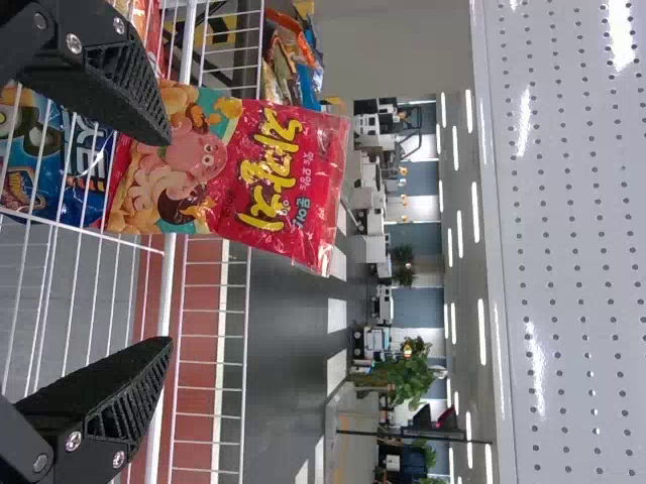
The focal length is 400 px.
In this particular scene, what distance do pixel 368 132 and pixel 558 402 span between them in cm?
843.6

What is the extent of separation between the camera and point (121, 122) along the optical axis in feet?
0.434

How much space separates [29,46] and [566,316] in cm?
41.6

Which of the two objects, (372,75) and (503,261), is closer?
(503,261)

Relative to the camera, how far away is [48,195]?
0.388 metres

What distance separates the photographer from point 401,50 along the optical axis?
2051 mm

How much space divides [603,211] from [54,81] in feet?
1.428

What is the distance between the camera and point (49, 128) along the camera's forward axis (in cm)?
39.0

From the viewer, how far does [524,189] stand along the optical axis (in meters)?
0.395

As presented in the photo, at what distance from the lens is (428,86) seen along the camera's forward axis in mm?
2275

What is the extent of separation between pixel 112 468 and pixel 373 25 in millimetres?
2147

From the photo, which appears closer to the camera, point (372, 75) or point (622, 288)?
point (622, 288)

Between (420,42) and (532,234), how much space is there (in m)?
1.896

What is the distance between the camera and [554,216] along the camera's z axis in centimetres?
38.6

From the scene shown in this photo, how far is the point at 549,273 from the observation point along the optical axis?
37.6 cm

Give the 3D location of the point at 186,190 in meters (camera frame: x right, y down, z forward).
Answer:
(-0.129, -0.046, 0.363)

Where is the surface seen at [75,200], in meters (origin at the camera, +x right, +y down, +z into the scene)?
(-0.254, -0.040, 0.397)

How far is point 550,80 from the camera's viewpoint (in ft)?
1.338

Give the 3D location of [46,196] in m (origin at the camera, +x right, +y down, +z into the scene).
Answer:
(-0.277, -0.043, 0.388)

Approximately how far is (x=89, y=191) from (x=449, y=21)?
191.6 centimetres

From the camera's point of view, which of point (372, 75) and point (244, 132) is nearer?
point (244, 132)
